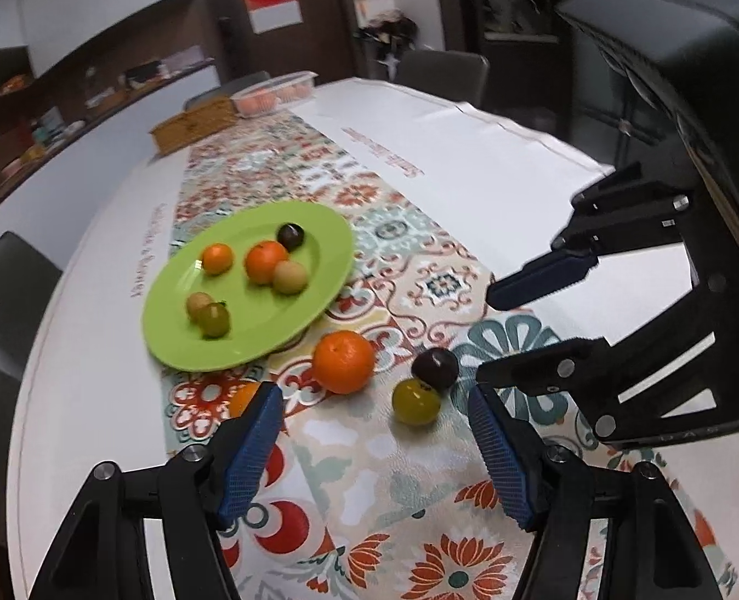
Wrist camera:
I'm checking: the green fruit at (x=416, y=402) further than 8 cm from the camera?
Yep
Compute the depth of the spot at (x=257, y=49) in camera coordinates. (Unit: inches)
Roughly 67 in
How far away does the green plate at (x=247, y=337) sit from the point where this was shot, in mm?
Roughly 245 mm
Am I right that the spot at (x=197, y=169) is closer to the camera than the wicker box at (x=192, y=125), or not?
Yep
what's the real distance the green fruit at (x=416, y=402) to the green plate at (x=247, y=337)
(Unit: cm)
Roughly 14 cm
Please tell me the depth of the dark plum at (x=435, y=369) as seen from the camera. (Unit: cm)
Roughly 19 cm
